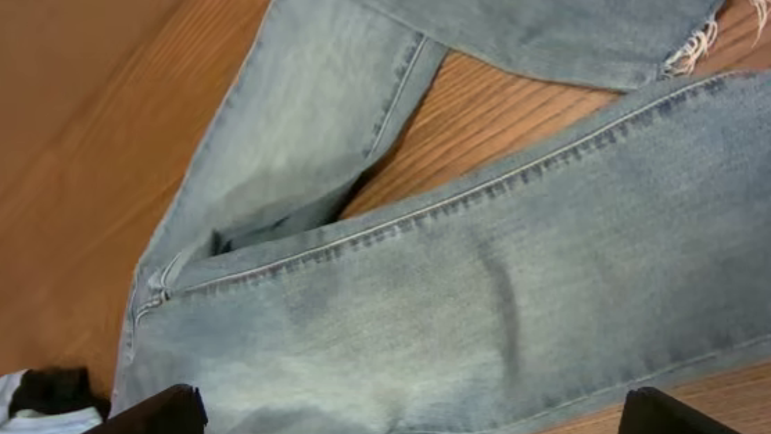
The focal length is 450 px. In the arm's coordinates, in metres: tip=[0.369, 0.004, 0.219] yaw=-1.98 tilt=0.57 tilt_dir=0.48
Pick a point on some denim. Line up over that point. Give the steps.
Denim: at (529, 275)
Spot straight below the gripper: (565, 276)
Gap right in the picture ≈ -0.023 m
Gap up in the picture ≈ -0.001 m
Picture right, in the arm's axes = (cos(yaw), sin(yaw)) = (cos(-1.98), sin(-1.98)) = (-0.398, -0.917)
Picture up, in the arm's axes = (-sin(yaw), cos(yaw)) = (0.917, -0.398)
Move = gap right · picture right + gap up · picture up = -0.023 · (-0.398, -0.917) + (-0.001) · (0.917, -0.398) = (0.008, 0.021) m
New position = tip + move = (0.369, 0.004) + (0.008, 0.021) = (0.377, 0.025) m
Length of the move = √(0.008² + 0.021²) = 0.022 m
Lined up before moving (within 0.02 m)? 0.022 ≥ 0.02, so no
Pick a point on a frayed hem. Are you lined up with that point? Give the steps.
Frayed hem: at (694, 47)
Spot straight below the gripper: (565, 276)
Gap right in the picture ≈ 0.066 m
Gap up in the picture ≈ 0.137 m
Picture right, in the arm's axes = (cos(yaw), sin(yaw)) = (cos(-1.98), sin(-1.98)) = (-0.398, -0.917)
Picture up, in the arm's axes = (-sin(yaw), cos(yaw)) = (0.917, -0.398)
Move = gap right · picture right + gap up · picture up = 0.066 · (-0.398, -0.917) + 0.137 · (0.917, -0.398) = (0.099, -0.115) m
New position = tip + move = (0.369, 0.004) + (0.099, -0.115) = (0.468, -0.111) m
Length of the move = √(0.099² + (-0.115)²) = 0.152 m
Lined up (within 0.02 m)? 0.152 ≥ 0.02, so no
